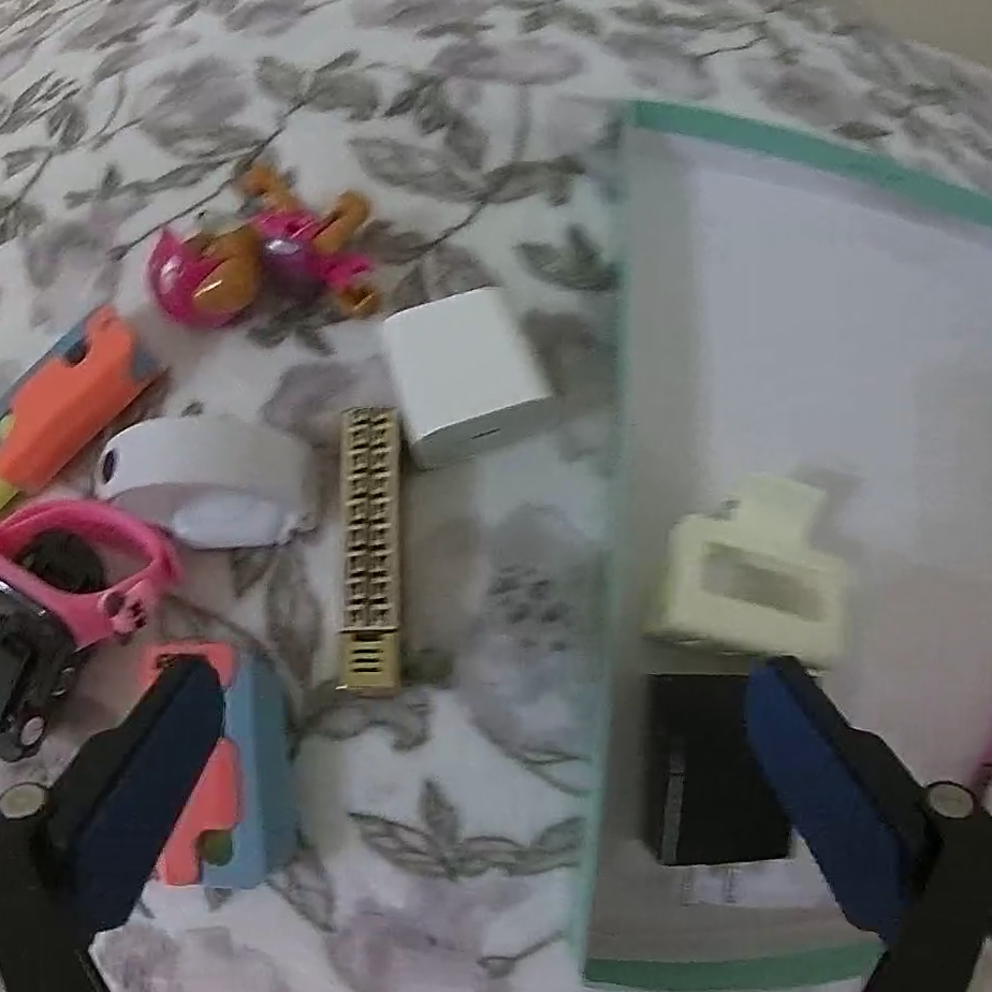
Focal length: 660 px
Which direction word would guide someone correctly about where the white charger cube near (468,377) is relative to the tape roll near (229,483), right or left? right
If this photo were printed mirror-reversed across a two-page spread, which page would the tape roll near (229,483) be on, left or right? right
